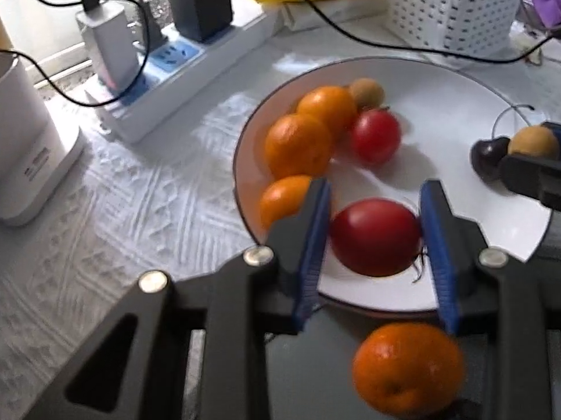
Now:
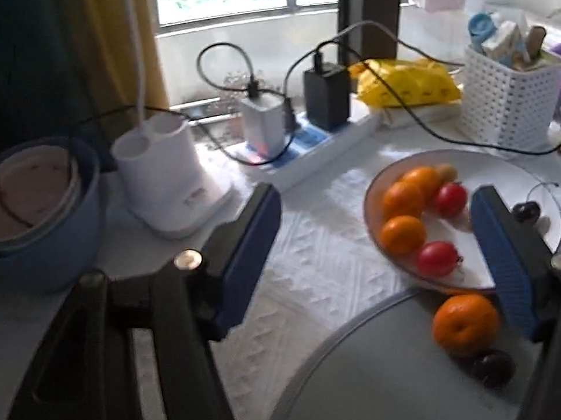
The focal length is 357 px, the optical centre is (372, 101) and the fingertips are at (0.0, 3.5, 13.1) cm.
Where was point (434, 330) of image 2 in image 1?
[357, 383]
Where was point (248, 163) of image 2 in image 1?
[92, 104]
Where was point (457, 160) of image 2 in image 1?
[384, 73]
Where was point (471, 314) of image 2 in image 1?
[410, 367]
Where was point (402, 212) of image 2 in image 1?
[294, 169]
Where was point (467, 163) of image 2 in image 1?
[399, 77]
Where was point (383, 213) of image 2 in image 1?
[267, 168]
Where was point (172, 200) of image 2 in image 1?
[12, 173]
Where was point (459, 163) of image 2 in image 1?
[386, 77]
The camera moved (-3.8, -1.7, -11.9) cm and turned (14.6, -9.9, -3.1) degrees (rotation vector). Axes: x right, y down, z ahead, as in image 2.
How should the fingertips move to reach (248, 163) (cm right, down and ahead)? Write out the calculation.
Match in image 1: (92, 104)
Lens distortion: too large to triangulate
Depth ≈ 33.2 cm
Right of the camera ≈ -12.2 cm
Down from the camera ≈ 6.1 cm
From the fingertips = (right, down, depth) - fingertips = (-12.2, 6.1, 33.2) - (0.0, 3.5, 13.1) = (-12.2, 2.6, 20.1) cm
Between the fingers? no
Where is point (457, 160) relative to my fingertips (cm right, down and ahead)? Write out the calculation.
Match in image 1: (384, 73)
Lens distortion: too large to triangulate
Depth ≈ 36.5 cm
Right of the camera ≈ 8.9 cm
Down from the camera ≈ 6.2 cm
From the fingertips = (right, down, depth) - fingertips = (8.9, 6.2, 36.5) - (0.0, 3.5, 13.1) = (8.9, 2.7, 23.4) cm
Between the fingers? no
